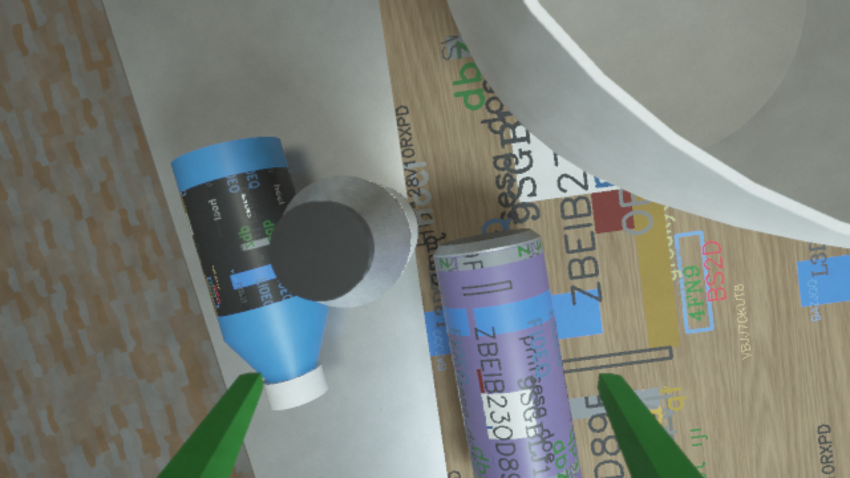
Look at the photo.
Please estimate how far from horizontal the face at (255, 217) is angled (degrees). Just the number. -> 28
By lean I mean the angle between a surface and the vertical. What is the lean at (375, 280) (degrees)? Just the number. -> 22
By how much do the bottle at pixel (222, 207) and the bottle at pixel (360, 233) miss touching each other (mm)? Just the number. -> 5
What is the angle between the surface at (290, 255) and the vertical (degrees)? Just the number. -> 90
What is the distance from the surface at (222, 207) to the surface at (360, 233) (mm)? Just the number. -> 112
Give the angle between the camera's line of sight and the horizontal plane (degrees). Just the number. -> 86
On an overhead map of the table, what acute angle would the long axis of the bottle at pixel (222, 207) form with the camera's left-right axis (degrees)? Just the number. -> 75
